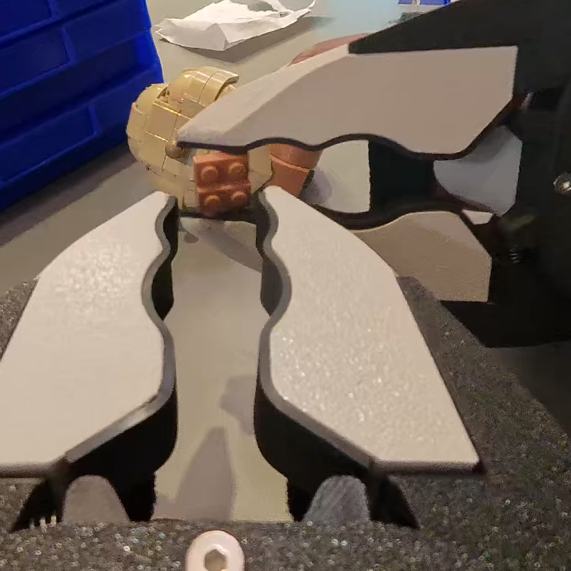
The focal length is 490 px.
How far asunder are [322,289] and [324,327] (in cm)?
1.0

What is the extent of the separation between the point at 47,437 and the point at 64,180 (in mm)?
304

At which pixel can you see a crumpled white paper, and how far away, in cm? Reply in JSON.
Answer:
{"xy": [230, 25], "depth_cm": 42.7}

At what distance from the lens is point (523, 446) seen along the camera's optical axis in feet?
0.238

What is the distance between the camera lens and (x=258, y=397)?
82 mm

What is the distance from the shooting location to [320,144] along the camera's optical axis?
0.133 metres

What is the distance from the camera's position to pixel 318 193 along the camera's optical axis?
294mm

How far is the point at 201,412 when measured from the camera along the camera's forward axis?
202 mm

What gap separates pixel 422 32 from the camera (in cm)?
12.2

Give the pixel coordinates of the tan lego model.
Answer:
(173, 116)

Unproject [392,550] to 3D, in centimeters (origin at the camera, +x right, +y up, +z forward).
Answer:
(1.0, -2.7, 5.6)

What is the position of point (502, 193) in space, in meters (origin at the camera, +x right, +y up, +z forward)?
(0.063, 0.029, 0.151)

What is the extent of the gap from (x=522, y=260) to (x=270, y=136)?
0.255ft

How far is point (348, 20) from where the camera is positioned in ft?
1.593

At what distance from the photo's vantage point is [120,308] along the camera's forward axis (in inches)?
3.34

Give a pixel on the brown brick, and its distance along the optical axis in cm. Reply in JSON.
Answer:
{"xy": [220, 182], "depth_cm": 13.8}
